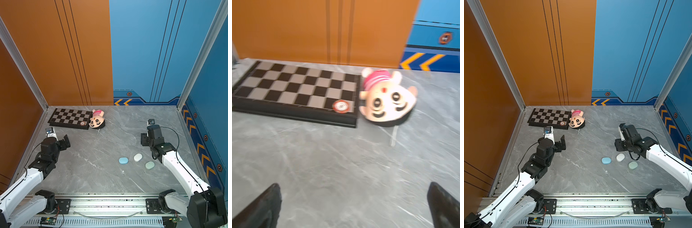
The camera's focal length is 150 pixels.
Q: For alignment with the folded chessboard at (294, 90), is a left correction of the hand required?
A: yep
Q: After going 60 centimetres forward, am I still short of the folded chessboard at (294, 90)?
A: nope
